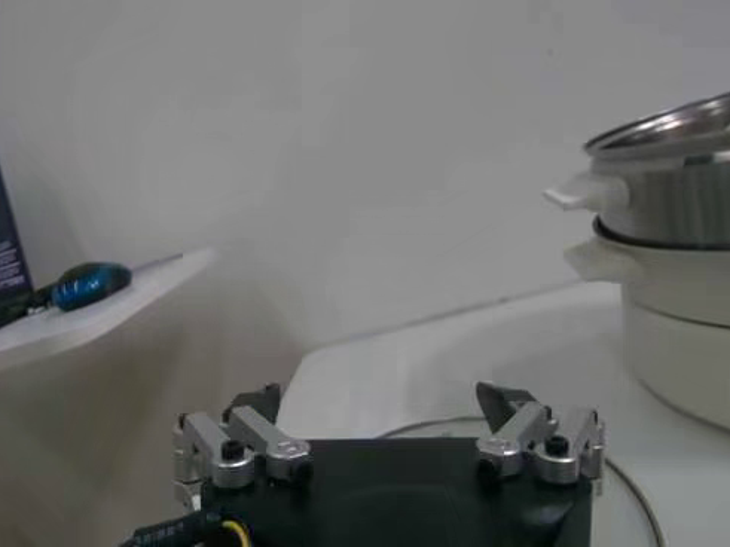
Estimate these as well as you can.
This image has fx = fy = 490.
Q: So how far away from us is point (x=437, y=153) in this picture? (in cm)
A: 69.7 cm
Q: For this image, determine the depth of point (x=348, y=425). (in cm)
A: 52.0 cm
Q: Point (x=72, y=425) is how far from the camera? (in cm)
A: 85.8 cm
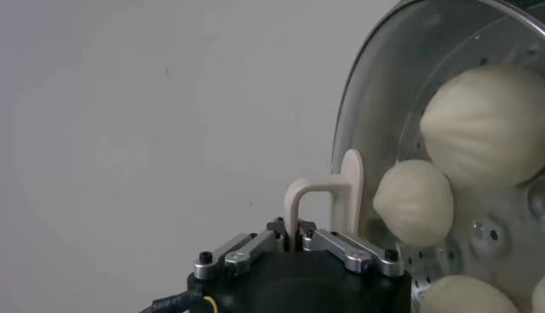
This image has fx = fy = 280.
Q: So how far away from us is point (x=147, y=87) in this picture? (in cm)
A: 46.1 cm
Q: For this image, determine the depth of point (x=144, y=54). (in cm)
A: 45.2 cm
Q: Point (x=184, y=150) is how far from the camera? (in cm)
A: 48.0 cm
